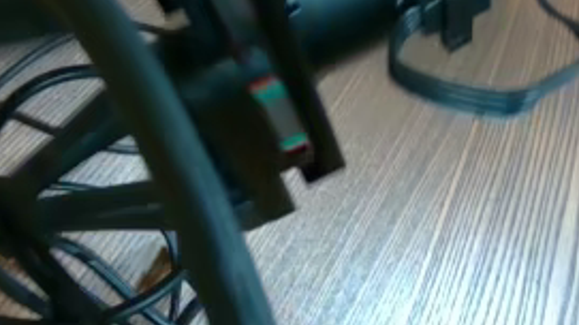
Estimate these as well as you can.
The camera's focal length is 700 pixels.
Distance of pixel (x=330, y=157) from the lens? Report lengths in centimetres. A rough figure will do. About 18 cm.
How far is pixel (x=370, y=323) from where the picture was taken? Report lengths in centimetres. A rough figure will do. About 34 cm.
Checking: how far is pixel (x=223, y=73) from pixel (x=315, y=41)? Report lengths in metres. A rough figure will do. About 0.02 m.
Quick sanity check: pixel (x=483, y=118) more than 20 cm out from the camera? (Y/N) Y.
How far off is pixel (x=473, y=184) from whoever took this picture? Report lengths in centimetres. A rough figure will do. About 44 cm.
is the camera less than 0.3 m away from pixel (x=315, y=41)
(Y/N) Y.
